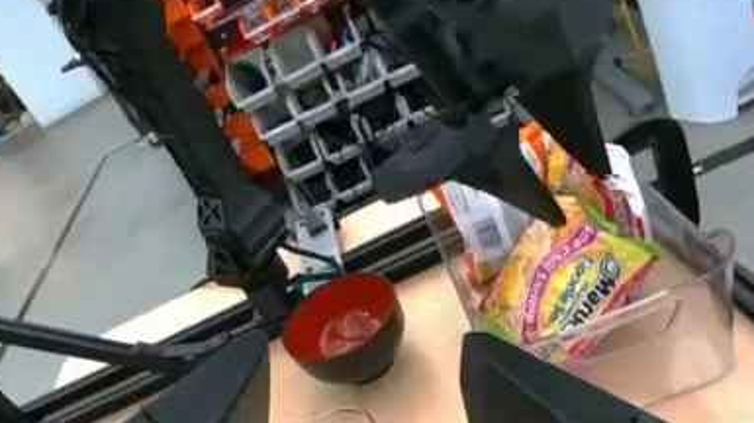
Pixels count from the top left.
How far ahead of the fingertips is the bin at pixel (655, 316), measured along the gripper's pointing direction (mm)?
About 252 mm, forward only.
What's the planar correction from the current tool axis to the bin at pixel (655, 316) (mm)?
Move the gripper 205 mm to the right and 119 mm down.
